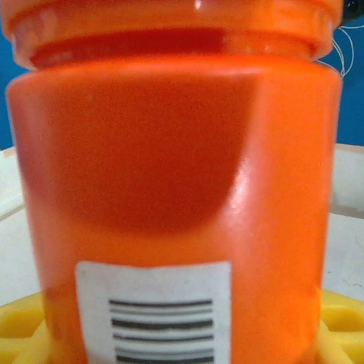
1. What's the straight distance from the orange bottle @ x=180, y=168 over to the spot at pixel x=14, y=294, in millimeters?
Close to 467 millimeters.
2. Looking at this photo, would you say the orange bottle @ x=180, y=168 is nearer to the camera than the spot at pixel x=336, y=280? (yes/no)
yes
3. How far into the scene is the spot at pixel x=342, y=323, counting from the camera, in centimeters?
That's 6.8 centimeters.
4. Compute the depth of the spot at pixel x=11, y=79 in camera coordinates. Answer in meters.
Around 0.582 meters.
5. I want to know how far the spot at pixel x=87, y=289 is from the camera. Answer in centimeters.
Around 5.1 centimeters.
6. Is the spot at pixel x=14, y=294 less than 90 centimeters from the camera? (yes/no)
yes
